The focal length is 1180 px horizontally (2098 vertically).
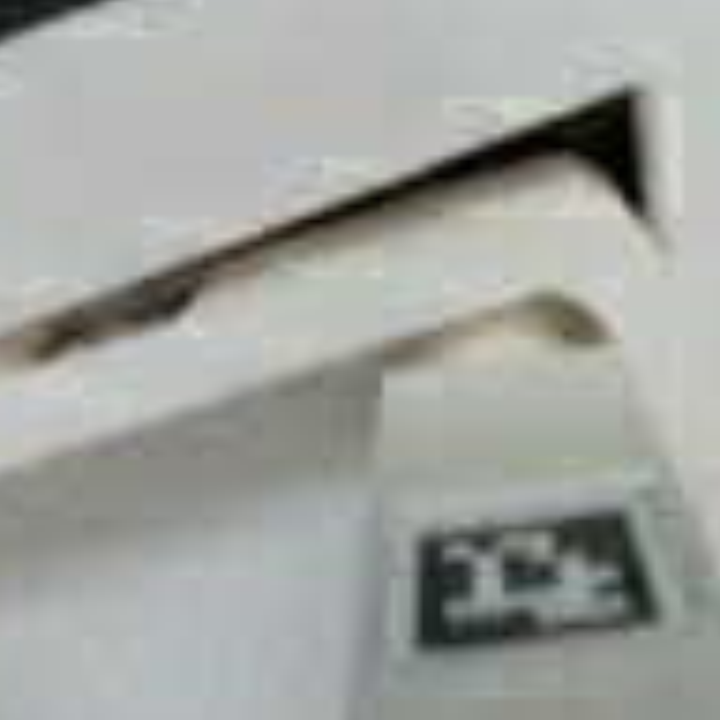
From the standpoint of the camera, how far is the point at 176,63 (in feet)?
0.51

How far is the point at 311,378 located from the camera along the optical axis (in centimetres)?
18.2

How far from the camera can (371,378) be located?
181 millimetres

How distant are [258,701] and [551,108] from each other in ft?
0.24

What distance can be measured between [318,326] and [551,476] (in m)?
0.05

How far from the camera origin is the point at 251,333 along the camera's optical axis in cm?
15.6

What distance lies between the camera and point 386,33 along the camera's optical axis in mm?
151

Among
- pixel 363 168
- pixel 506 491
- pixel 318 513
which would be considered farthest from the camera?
pixel 318 513

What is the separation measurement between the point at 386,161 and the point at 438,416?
0.04 meters

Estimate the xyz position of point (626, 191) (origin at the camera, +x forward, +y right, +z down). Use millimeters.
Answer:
(162, 37, -13)

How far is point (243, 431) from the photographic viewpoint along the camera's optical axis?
18.4 centimetres

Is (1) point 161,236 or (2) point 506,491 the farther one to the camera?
(1) point 161,236

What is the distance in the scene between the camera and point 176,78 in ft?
0.51

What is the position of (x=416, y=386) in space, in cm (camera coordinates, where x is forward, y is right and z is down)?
(15.6, 0.7, 0.2)

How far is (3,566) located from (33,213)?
1.74 inches

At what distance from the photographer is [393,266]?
0.501 ft

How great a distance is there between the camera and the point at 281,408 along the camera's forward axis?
0.18 metres

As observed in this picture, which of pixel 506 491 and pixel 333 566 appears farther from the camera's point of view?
pixel 333 566

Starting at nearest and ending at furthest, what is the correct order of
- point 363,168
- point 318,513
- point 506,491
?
point 506,491 → point 363,168 → point 318,513

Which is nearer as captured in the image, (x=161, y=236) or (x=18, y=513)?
(x=161, y=236)

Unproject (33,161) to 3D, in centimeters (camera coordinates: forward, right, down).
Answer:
(15.7, -4.1, -1.4)

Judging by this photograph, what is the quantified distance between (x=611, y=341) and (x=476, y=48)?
2.8cm
